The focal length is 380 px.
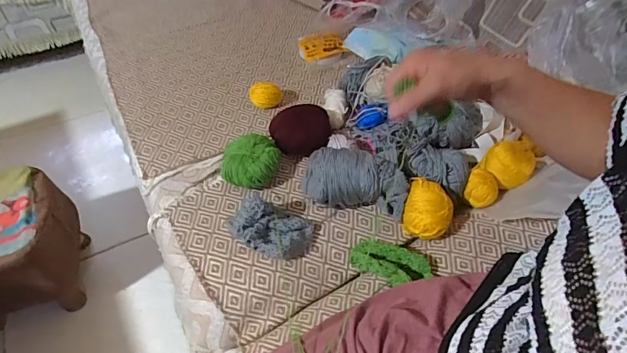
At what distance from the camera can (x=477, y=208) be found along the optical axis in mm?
603

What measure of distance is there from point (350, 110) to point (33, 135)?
1.115 meters

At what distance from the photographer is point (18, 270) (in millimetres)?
694

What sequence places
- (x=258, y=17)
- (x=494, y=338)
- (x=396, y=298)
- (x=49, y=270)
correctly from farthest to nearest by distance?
1. (x=258, y=17)
2. (x=49, y=270)
3. (x=396, y=298)
4. (x=494, y=338)

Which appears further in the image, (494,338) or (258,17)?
(258,17)

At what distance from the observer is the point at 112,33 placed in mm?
880

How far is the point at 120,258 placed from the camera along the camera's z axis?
942 millimetres

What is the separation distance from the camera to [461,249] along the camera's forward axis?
1.855 feet

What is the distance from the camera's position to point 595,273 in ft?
0.773

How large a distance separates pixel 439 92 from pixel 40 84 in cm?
161.5

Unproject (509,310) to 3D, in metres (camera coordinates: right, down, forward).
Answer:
(0.179, 0.123, 0.349)

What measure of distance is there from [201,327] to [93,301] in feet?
1.716

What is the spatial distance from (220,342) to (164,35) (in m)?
0.707

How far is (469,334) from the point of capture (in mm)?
350

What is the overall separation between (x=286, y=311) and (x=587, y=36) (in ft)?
2.191

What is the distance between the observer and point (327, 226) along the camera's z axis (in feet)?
1.920

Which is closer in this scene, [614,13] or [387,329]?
[387,329]

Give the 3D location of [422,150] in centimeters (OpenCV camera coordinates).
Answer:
(18.1, -4.3, 63.4)

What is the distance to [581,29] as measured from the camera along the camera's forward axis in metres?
0.651

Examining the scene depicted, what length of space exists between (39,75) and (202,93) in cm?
106.1

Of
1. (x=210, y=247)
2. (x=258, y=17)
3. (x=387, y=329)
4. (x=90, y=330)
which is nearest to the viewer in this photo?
(x=387, y=329)

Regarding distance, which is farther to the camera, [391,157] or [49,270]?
[49,270]

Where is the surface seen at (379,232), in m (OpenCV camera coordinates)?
(0.102, 0.087, 0.592)
